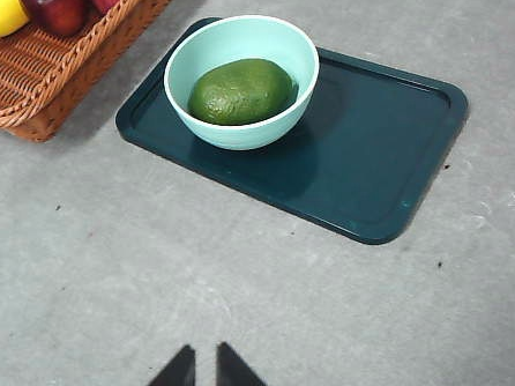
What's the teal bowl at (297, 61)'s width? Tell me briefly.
Around 11.7 cm across.
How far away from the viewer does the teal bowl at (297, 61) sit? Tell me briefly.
About 41.5 cm.
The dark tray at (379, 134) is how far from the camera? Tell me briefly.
Roughly 42.1 cm from the viewpoint.
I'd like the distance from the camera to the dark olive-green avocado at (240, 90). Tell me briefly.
The camera is 39.9 cm from the dark olive-green avocado at (240, 90).
